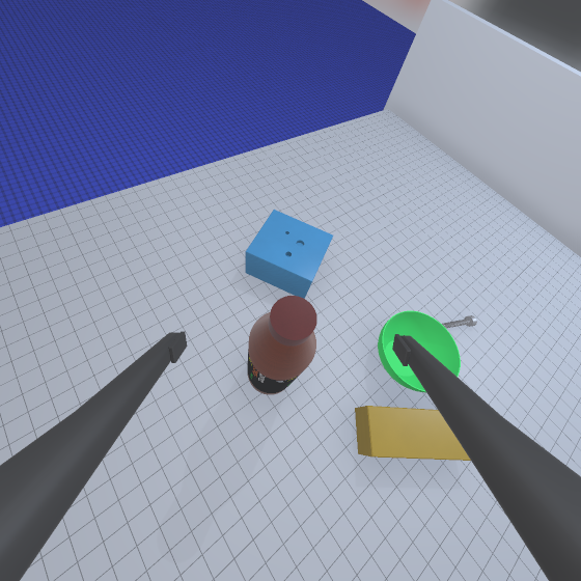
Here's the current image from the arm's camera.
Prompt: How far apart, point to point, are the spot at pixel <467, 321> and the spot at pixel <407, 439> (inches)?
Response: 8.1 in

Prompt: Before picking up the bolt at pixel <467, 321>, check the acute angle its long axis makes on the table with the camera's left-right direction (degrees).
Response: 12°

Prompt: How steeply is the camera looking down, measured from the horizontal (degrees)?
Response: 61°

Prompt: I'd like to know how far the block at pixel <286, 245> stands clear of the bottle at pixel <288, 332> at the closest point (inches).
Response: 3.1 in

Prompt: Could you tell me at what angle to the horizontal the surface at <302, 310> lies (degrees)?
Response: 0°

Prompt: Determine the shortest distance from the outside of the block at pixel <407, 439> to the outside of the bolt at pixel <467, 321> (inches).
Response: 4.4 in

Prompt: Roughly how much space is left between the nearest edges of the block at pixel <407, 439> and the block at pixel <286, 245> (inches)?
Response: 5.8 in

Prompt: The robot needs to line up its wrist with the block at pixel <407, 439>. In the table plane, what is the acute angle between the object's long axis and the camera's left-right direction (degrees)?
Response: 2°

